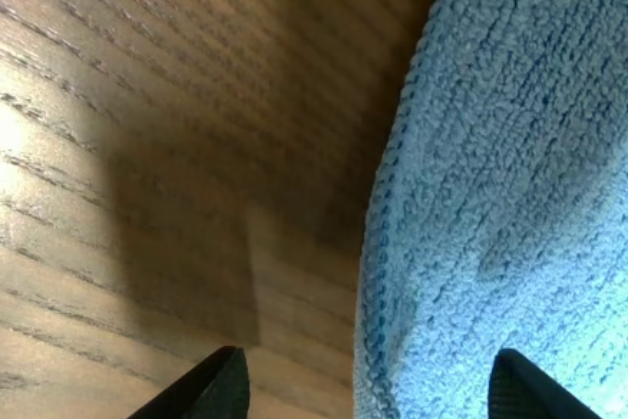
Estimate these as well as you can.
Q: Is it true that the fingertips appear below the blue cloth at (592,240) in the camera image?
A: Yes.
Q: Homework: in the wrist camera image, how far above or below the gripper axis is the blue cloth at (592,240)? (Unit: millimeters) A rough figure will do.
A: Should be 12 mm up.
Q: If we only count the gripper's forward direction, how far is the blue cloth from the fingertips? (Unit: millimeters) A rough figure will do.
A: Close to 32 mm.
